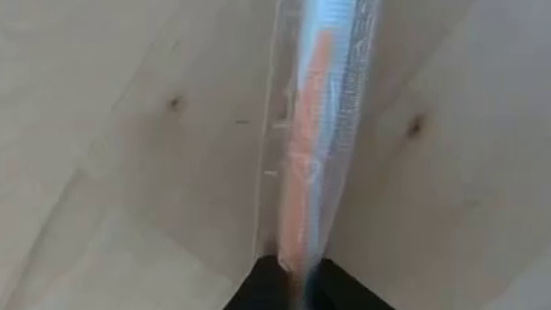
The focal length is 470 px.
please estimate depth for point column 405, row 84
(1) 18.2 cm
(2) 9.3 cm
2
Judging from the image, how far is point column 217, row 19 from point column 405, row 84?
(1) 1.9 cm
(2) 0.9 cm
(3) 7.7 cm
(4) 3.8 cm
4
Point column 370, row 152 is how far from the camera?
(1) 73.2 cm
(2) 18.9 cm
(3) 37.2 cm
(4) 9.6 cm
4
Please give distance of point column 494, row 249 from point column 244, row 293.
(1) 2.8 cm
(2) 5.3 cm
2
